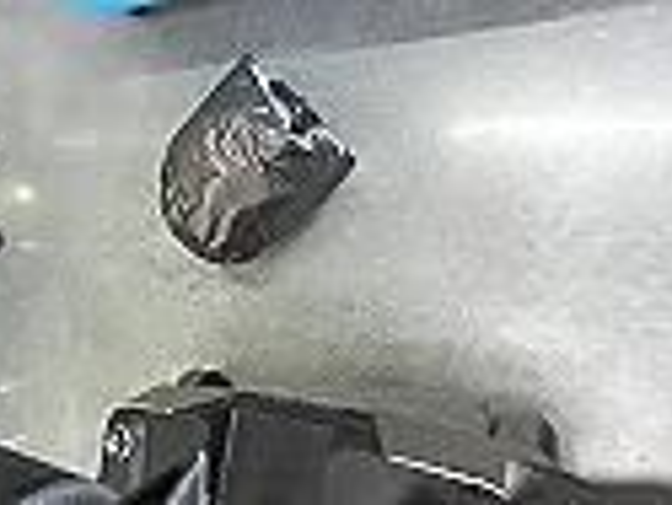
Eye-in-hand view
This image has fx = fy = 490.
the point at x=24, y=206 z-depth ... 54.9 in
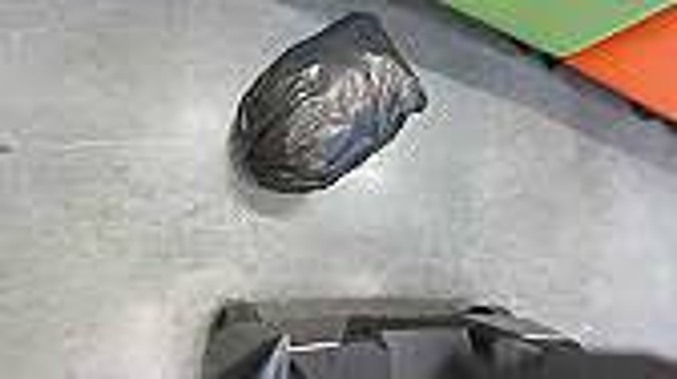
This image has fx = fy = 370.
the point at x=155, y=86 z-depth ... 29.0 in
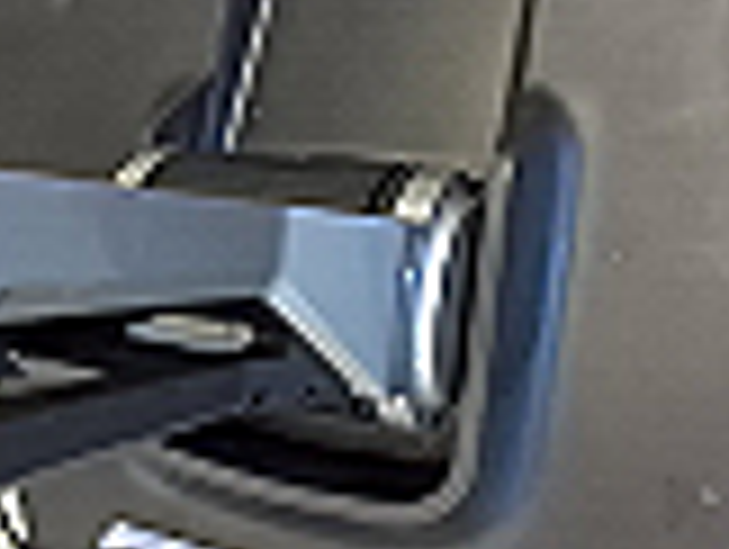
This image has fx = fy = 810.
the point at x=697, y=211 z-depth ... 14.5 in
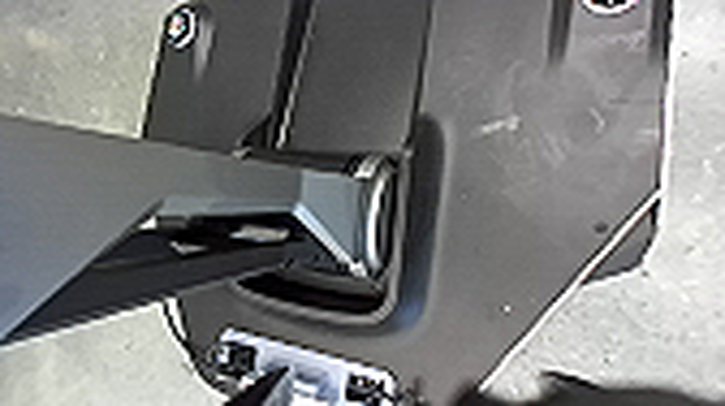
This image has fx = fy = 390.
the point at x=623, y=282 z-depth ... 23.5 in
